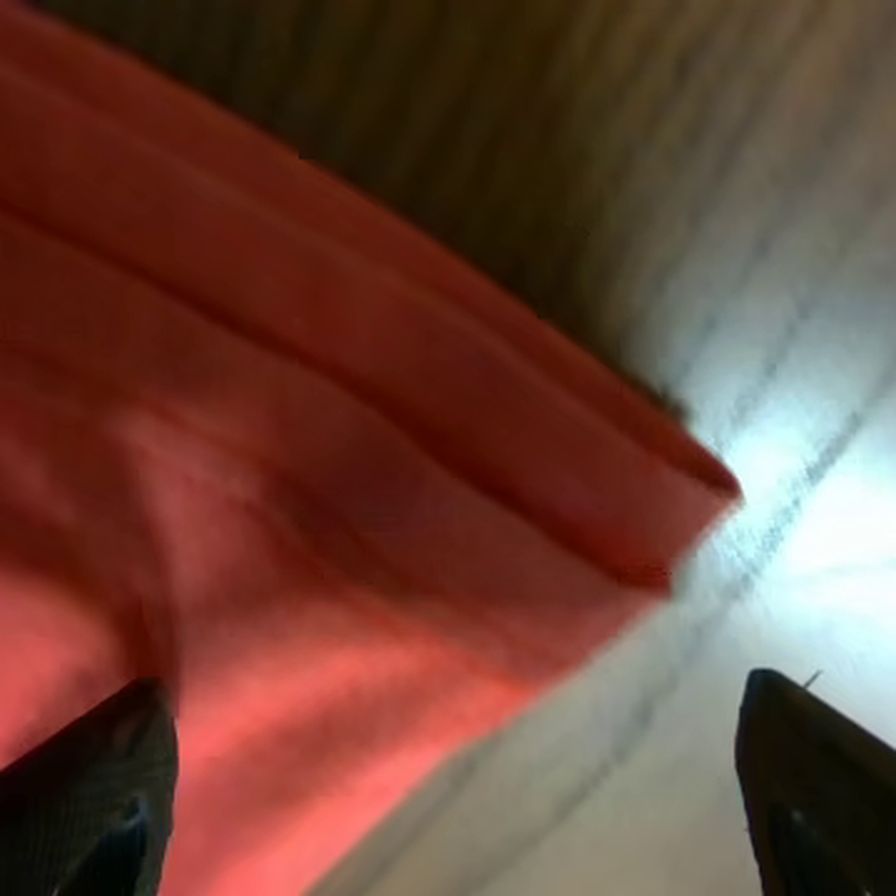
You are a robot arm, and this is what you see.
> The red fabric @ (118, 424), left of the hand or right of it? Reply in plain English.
To line up with the red fabric @ (118, 424), the gripper must shift left.
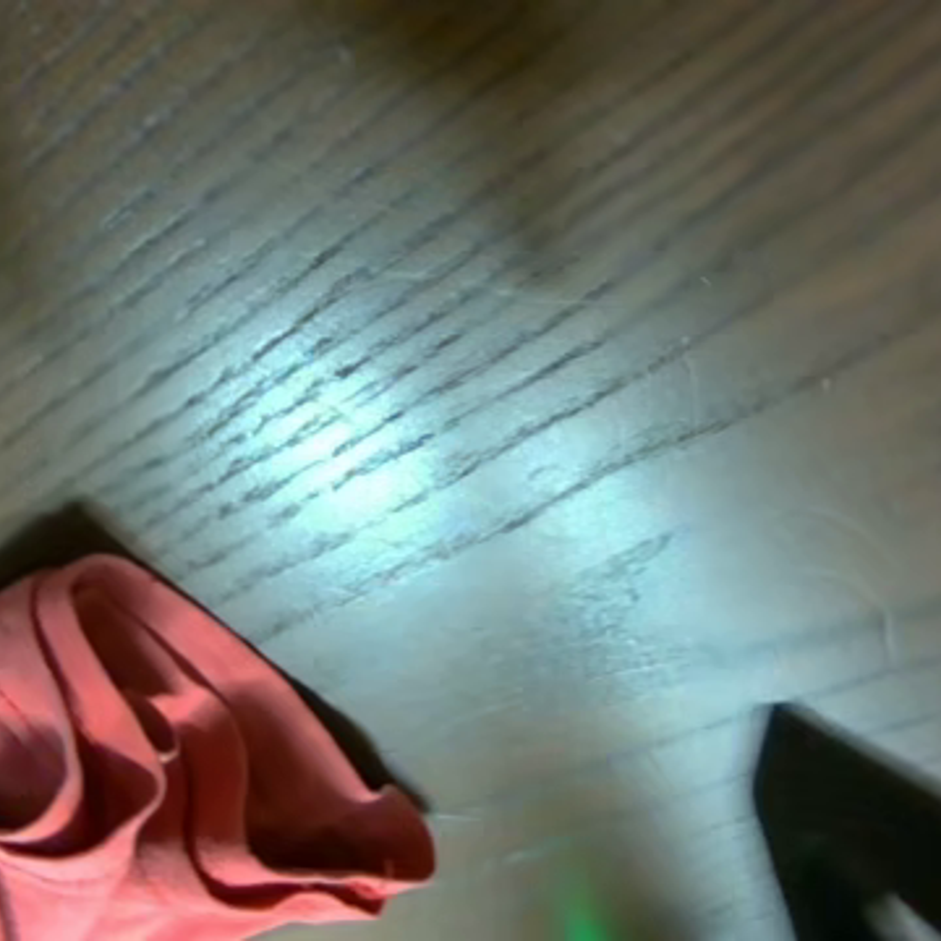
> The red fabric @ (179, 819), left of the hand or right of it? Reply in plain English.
To line up with the red fabric @ (179, 819), the gripper must shift left.
